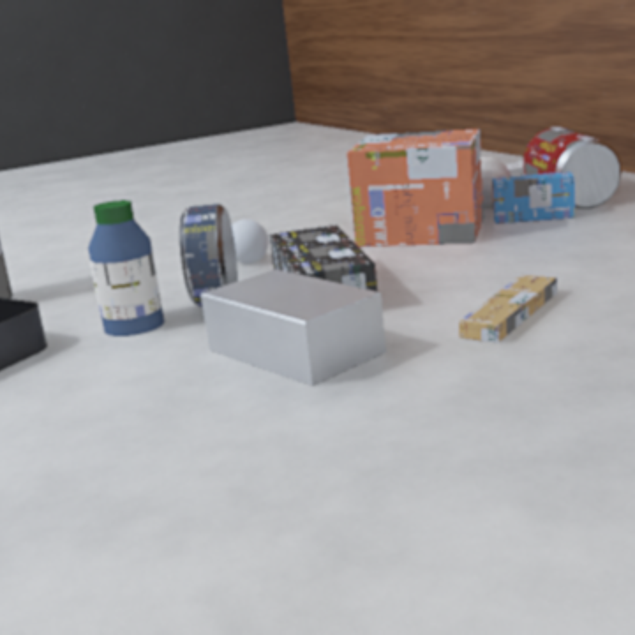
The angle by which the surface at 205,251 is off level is 70°.
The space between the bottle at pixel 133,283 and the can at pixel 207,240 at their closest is 21 millimeters.
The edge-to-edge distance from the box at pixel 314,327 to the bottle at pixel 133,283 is 79 millimeters.
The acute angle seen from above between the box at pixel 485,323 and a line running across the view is 55°.
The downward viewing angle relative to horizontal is 19°.
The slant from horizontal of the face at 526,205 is 90°.
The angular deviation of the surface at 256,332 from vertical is 0°.
